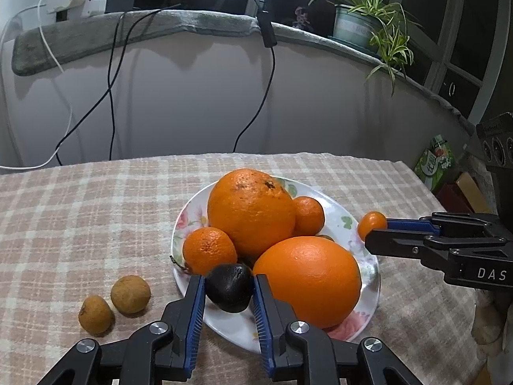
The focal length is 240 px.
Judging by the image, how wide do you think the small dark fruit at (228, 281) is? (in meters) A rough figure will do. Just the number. 0.02
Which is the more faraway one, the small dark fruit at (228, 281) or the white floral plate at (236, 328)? white floral plate
